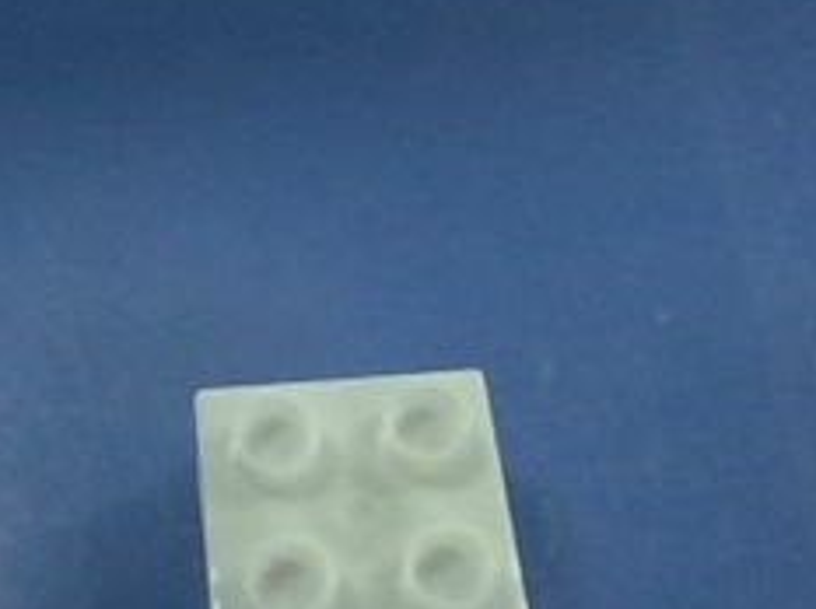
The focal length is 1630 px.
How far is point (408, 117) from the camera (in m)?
0.223
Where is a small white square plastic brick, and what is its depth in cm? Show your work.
Position in the image: (351, 495)
Opposite edges: (204, 537), (508, 515)
Apparent size = sqrt((508 - 204)^2 + (537 - 515)^2) = 305 px
Physical size: about 3.1 cm
Distance = focal length * physical size / apparent size = 1630 * 3.1 / 305 = 16.6 cm
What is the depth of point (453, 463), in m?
0.170
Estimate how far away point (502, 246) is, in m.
0.212
